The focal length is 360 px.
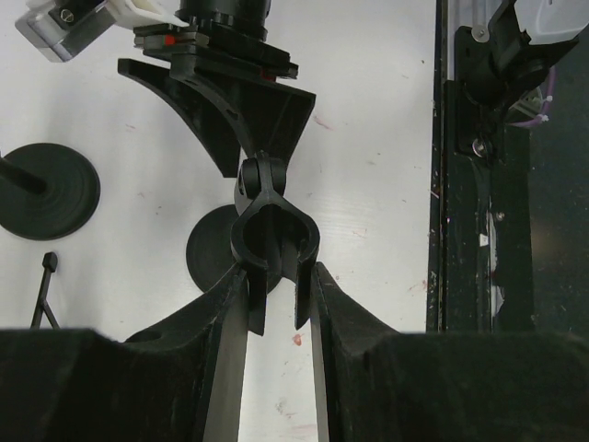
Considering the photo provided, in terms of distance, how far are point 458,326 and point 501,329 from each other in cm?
5.7

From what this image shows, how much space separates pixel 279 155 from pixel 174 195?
20.5cm

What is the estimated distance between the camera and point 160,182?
1.386ft

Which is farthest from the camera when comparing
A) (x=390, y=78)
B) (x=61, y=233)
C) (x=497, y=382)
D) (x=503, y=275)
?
(x=390, y=78)

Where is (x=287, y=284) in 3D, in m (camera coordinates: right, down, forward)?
(-0.011, 0.069, 0.426)

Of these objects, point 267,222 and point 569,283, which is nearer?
point 267,222

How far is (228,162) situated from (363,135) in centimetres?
23.2

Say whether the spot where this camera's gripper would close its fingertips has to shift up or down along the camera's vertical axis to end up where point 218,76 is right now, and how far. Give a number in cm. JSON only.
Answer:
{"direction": "up", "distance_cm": 10.4}

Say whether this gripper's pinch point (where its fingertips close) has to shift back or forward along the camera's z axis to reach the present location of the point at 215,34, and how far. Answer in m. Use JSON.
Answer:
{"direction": "forward", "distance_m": 0.053}

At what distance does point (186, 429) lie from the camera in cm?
6.6

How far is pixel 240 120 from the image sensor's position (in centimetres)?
22.9

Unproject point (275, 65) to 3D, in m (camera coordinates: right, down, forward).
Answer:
(-0.014, -0.106, 0.238)

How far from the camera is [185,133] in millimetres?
438

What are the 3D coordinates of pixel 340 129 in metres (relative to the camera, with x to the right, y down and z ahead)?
(0.058, -0.126, 0.473)

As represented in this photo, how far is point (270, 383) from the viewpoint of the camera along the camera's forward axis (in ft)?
1.32

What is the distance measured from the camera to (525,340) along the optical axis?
34 millimetres

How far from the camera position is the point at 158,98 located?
0.44m

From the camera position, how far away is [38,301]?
373 mm

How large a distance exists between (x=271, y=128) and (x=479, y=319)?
0.37m

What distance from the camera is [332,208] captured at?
45.1 centimetres

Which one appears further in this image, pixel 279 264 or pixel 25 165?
pixel 25 165

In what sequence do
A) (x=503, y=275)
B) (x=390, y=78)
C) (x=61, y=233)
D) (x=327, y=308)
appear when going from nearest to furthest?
1. (x=327, y=308)
2. (x=61, y=233)
3. (x=503, y=275)
4. (x=390, y=78)

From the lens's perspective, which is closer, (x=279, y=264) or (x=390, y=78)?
(x=279, y=264)

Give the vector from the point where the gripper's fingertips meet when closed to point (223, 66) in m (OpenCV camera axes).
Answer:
(-0.035, -0.108, 0.053)

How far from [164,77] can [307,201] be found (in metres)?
0.23

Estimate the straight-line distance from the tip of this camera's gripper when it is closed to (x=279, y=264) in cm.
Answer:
1.2

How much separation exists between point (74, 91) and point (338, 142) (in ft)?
1.07
